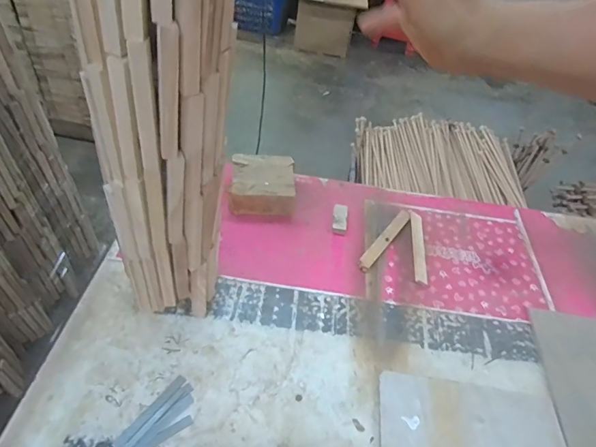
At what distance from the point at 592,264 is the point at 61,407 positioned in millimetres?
1107

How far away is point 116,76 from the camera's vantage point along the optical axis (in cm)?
39.4

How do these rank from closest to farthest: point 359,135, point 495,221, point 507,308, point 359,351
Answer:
point 359,351, point 507,308, point 495,221, point 359,135

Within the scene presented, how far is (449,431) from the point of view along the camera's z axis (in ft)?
2.140

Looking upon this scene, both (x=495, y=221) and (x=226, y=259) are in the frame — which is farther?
(x=495, y=221)

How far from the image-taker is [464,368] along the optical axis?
2.442 feet

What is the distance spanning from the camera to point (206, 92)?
44.2cm

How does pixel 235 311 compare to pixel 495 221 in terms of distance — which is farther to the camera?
pixel 495 221

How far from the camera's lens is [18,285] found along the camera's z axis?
1.099 m

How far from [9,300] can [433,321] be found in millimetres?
1068

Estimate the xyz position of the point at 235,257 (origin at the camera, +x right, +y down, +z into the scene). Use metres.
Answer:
(-0.133, 0.072, 0.869)

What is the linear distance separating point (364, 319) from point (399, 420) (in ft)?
0.630

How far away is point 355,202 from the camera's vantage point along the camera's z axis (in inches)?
40.16

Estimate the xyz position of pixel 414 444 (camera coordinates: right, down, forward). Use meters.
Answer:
(0.180, 0.341, 0.629)

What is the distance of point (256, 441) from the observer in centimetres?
62.2

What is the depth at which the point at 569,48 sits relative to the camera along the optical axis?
0.251 m

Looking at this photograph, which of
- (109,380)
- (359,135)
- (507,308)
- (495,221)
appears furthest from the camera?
(359,135)

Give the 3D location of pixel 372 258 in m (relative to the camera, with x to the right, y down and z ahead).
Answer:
(0.163, 0.077, 0.892)

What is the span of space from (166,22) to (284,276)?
57.6 cm

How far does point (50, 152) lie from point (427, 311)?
1052mm

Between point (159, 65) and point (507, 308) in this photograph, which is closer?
point (159, 65)

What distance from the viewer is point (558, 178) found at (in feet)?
4.879

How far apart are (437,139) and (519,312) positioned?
0.925 metres
